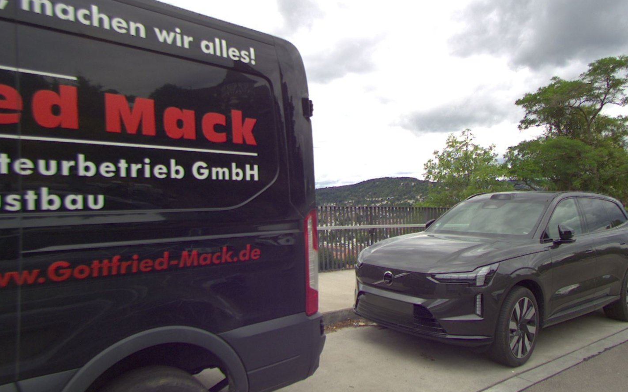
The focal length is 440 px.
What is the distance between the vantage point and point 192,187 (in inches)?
84.3

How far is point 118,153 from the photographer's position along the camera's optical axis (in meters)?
1.89

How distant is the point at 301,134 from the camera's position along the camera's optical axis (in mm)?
2620

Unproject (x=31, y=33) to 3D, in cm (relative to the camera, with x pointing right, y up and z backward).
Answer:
(-111, 61, -177)

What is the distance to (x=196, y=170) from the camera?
2210mm

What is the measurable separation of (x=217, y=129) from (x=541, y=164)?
846 inches

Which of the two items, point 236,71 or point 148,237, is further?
point 236,71

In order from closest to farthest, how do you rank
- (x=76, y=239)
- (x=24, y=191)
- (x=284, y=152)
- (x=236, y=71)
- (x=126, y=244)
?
(x=24, y=191), (x=76, y=239), (x=126, y=244), (x=236, y=71), (x=284, y=152)

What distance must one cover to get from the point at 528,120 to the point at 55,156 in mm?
26169

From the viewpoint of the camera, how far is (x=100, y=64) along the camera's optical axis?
1947mm

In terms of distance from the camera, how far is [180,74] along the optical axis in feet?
7.17

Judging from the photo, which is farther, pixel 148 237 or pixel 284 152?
pixel 284 152

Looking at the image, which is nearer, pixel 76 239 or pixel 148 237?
pixel 76 239

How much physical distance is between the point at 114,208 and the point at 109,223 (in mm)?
68

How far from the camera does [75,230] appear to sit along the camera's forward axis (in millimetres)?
1849

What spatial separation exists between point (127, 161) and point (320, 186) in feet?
3.61

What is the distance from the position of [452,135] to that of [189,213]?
73.0ft

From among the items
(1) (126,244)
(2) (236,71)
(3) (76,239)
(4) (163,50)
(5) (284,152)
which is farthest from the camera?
(5) (284,152)

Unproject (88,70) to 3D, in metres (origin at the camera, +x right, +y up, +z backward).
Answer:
(-0.93, 0.50, -1.85)

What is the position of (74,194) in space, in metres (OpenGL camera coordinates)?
(-0.97, 0.00, -1.81)

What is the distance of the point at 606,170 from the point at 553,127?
4.46 m

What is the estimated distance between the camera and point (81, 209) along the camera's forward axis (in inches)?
72.8

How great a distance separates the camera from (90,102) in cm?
188
